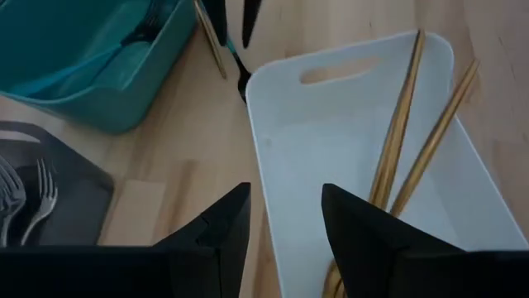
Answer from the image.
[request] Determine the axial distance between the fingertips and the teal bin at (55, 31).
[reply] About 23.5 centimeters
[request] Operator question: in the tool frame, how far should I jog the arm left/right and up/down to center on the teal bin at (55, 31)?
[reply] Left 25.2 centimeters; up 8.1 centimeters
